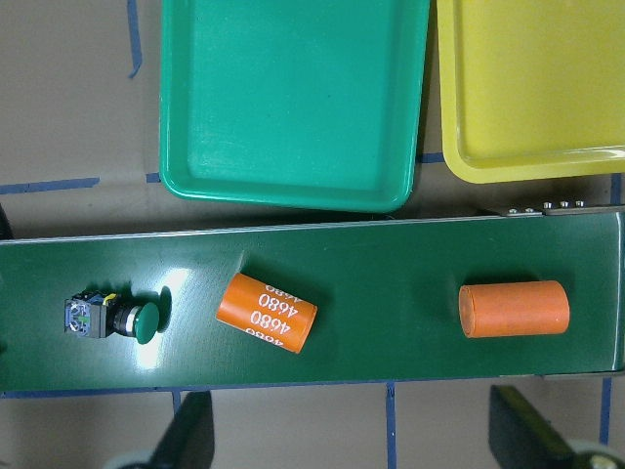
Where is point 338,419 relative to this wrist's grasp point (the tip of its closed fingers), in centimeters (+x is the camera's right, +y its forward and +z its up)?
(1.2, 35.8, -15.6)

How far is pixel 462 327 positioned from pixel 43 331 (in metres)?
0.398

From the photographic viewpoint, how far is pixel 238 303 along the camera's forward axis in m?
0.398

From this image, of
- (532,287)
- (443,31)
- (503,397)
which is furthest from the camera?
(443,31)

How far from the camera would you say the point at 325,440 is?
0.523 metres

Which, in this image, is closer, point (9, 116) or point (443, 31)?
point (443, 31)

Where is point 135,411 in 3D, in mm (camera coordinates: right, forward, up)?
(-214, 526, -211)

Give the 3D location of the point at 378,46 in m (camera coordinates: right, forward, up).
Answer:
(0.060, 0.452, 0.185)

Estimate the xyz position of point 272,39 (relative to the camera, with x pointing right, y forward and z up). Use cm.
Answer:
(-4.6, 45.4, 19.3)

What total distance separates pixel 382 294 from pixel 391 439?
0.209 m

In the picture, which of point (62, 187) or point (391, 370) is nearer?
point (391, 370)

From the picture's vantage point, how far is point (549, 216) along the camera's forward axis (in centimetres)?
40.2

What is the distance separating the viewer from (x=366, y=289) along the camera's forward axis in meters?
0.418

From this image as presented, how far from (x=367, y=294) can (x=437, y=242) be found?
0.259 feet

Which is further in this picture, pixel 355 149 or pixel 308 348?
pixel 355 149

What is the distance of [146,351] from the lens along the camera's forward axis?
0.435m

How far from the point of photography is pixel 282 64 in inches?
18.02

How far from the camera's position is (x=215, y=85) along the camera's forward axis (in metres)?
0.463

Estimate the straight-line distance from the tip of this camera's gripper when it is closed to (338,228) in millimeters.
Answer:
259

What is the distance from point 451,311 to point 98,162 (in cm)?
39.3

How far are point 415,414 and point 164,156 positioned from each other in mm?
393

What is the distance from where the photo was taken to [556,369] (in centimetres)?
41.8

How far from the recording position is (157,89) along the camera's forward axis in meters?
0.468

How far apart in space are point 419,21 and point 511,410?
390 mm

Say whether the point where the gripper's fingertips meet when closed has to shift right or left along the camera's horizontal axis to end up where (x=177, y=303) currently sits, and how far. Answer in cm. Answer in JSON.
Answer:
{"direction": "left", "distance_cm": 14.4}

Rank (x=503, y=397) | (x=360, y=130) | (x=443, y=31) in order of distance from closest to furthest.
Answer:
1. (x=503, y=397)
2. (x=443, y=31)
3. (x=360, y=130)

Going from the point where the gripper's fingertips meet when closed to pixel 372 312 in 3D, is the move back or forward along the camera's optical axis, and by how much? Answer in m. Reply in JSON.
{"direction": "forward", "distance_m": 0.261}
